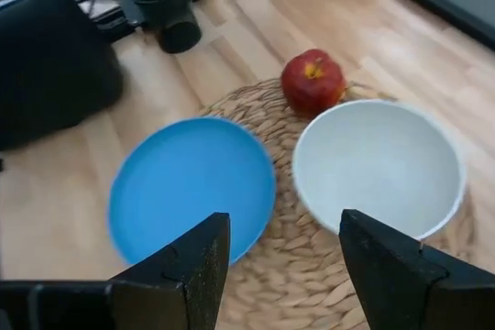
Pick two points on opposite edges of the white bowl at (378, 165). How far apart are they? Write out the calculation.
Physical span ≈ 15.0 cm
Opposite edges: (292, 161), (465, 175)
Span in the image = sqrt((465 - 292)^2 + (175 - 161)^2) = 174 px
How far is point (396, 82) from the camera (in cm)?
41.6
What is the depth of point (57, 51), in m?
0.378
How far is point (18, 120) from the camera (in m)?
0.424
